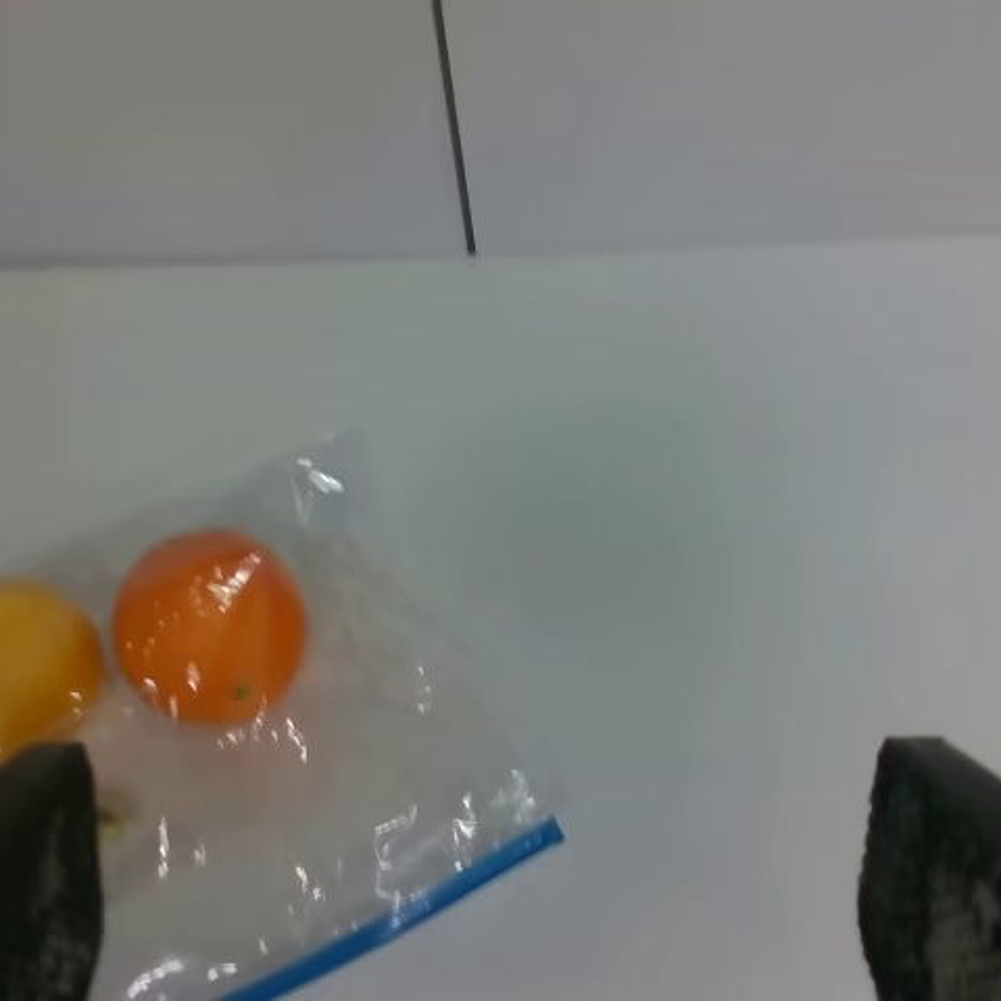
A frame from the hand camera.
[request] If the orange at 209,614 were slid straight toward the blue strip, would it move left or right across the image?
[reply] right
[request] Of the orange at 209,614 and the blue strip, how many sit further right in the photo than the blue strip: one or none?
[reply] none
